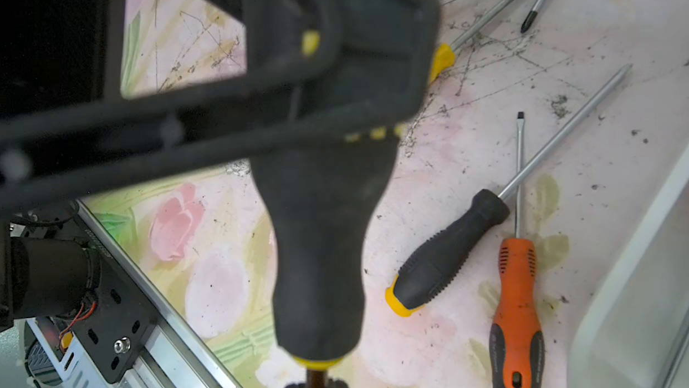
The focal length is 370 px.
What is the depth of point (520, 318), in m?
0.198
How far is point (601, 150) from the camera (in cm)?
21.3
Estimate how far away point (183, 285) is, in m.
0.314
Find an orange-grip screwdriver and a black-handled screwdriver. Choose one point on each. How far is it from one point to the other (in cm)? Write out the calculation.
Orange-grip screwdriver: at (517, 346), depth ≈ 19.3 cm
Black-handled screwdriver: at (433, 265), depth ≈ 21.6 cm
Difference in the image plane ≈ 5.1 cm
Depth difference = 21.6 − 19.3 = 2.3 cm
Total distance = √(difference in the image plane² + depth difference²) = √(5.1² + 2.3²) = 5.6 cm
